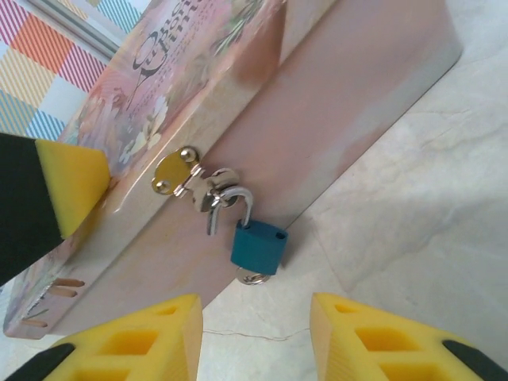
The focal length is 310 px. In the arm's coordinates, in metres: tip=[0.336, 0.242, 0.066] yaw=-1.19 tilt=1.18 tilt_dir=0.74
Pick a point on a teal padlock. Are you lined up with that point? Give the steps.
Teal padlock: pixel (258, 247)
Spot straight below the gripper: (342, 333)
Gap right in the image ≈ -0.022 m
Gap up in the image ≈ 0.037 m
Image right, in the arm's axes = (cos(yaw), sin(yaw)) = (cos(-1.19), sin(-1.19)) = (0.372, -0.928)
Image up, in the arm's axes = (-sin(yaw), cos(yaw)) = (0.928, 0.372)
Move = gap right × image right + gap up × image up = -0.022 × (0.372, -0.928) + 0.037 × (0.928, 0.372) = (0.026, 0.034) m
Target = tip + move = (0.336, 0.242) + (0.026, 0.034) = (0.362, 0.276) m
Distance to move = √(0.026² + 0.034²) = 0.043 m
Lined up (within 0.02 m)? 0.043 ≥ 0.02, so no
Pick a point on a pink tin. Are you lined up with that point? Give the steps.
Pink tin: pixel (341, 103)
Spot straight below the gripper: (342, 333)
Gap right in the image ≈ 0.035 m
Gap up in the image ≈ 0.081 m
Image right, in the arm's axes = (cos(yaw), sin(yaw)) = (cos(-1.19), sin(-1.19)) = (0.372, -0.928)
Image up, in the arm's axes = (-sin(yaw), cos(yaw)) = (0.928, 0.372)
Move = gap right × image right + gap up × image up = 0.035 × (0.372, -0.928) + 0.081 × (0.928, 0.372) = (0.088, -0.002) m
Target = tip + move = (0.336, 0.242) + (0.088, -0.002) = (0.424, 0.240) m
Distance to move = √(0.088² + (-0.002)²) = 0.088 m
Lined up (within 0.02 m)? 0.088 ≥ 0.02, so no
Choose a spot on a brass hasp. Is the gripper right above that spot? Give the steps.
Brass hasp: pixel (175, 172)
Spot straight below the gripper: (342, 333)
Gap right in the image ≈ -0.019 m
Gap up in the image ≈ 0.049 m
Image right, in the arm's axes = (cos(yaw), sin(yaw)) = (cos(-1.19), sin(-1.19)) = (0.372, -0.928)
Image up, in the arm's axes = (-sin(yaw), cos(yaw)) = (0.928, 0.372)
Move = gap right × image right + gap up × image up = -0.019 × (0.372, -0.928) + 0.049 × (0.928, 0.372) = (0.038, 0.036) m
Target = tip + move = (0.336, 0.242) + (0.038, 0.036) = (0.374, 0.278) m
Distance to move = √(0.038² + 0.036²) = 0.052 m
Lined up (within 0.02 m)? 0.052 ≥ 0.02, so no
